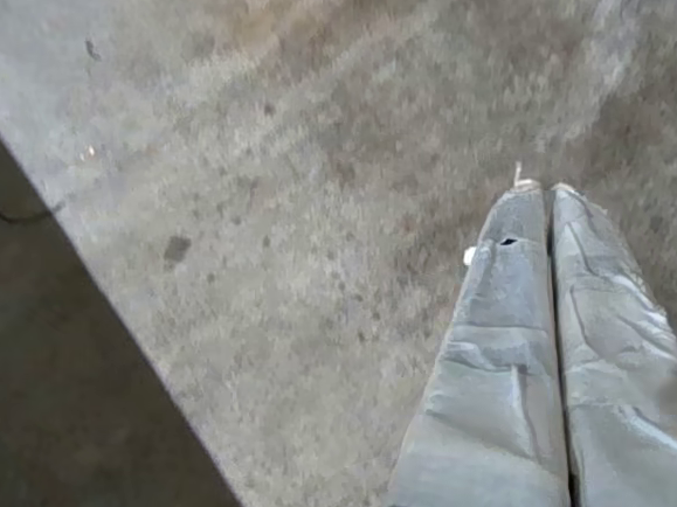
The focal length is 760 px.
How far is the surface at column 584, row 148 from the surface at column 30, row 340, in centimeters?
48.5 cm
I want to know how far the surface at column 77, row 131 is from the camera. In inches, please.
27.3 in
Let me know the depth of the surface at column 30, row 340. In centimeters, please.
67.9 cm
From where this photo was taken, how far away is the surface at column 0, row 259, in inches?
27.3 in
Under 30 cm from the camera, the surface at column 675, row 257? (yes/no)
no
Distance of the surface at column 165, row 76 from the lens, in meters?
0.684 m
